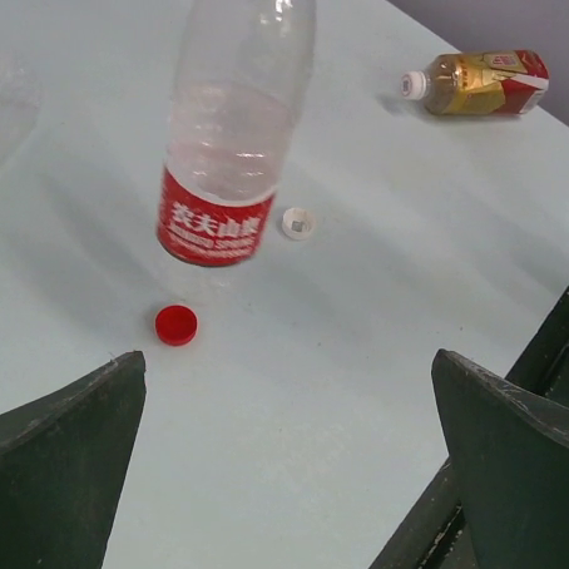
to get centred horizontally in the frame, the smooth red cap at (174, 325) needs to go right.
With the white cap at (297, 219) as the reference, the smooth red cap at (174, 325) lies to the left in the picture.
